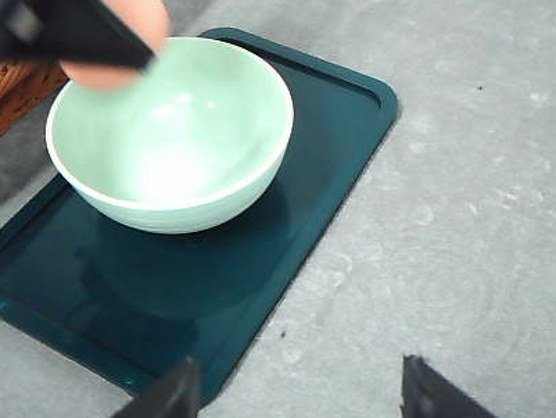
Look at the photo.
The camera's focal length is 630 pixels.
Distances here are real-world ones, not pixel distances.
Measure the straight-line distance from point [157, 43] to point [247, 118]. A rough figure will do.
Answer: 4 inches
How distant is point [348, 338] from point [481, 210]? A rough figure will do.
Answer: 5 inches
Please report the distance between the lens and point [481, 210]. A rough figure will do.
Answer: 15 inches
